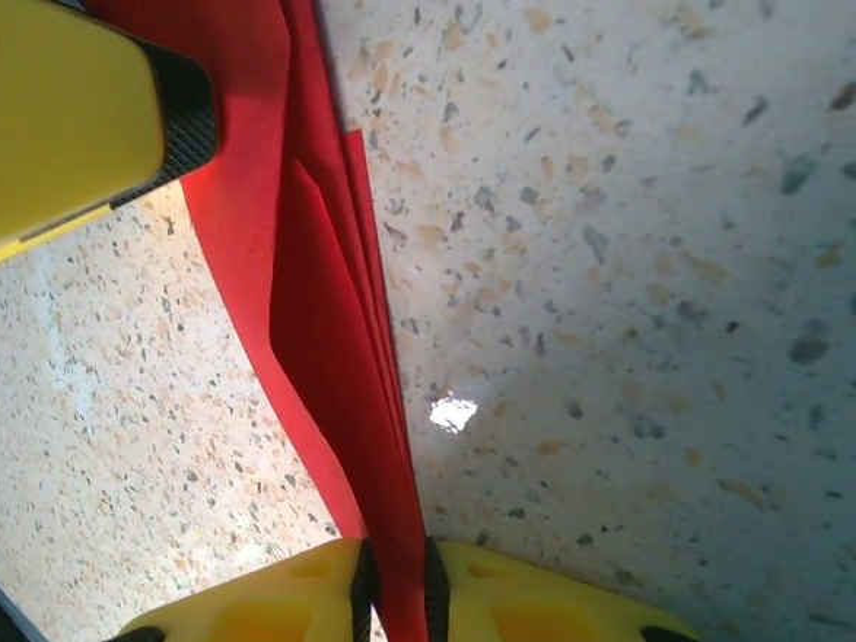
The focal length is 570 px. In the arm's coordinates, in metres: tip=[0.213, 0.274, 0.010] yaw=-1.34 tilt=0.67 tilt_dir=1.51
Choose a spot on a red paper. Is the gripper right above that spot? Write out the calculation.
Red paper: at (333, 336)
Going straight down, the gripper lands at: (406, 562)
Error right in the image ≈ -0.014 m
Error up in the image ≈ 0.037 m
Image right, in the arm's axes = (cos(yaw), sin(yaw)) = (cos(-1.34), sin(-1.34)) = (0.229, -0.973)
Image up, in the arm's axes = (-sin(yaw), cos(yaw)) = (0.973, 0.229)
Move = error right × image right + error up × image up = -0.014 × (0.229, -0.973) + 0.037 × (0.973, 0.229) = (0.033, 0.022) m
Goal = tip + move = (0.213, 0.274) + (0.033, 0.022) = (0.246, 0.296) m
Length of the move = √(0.033² + 0.022²) = 0.040 m
Lined up (within 0.02 m)? 0.040 ≥ 0.02, so no
